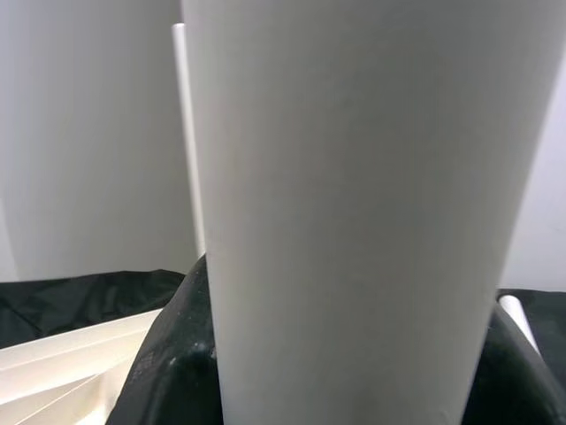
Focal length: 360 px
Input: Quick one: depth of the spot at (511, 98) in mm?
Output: 47
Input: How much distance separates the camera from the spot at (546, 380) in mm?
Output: 60
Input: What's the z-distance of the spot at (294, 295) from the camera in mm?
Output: 56
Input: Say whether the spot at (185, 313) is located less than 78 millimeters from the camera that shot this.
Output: yes
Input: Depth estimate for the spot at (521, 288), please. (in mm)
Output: 531
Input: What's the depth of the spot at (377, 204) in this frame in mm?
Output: 50
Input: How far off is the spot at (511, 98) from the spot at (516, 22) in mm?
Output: 9
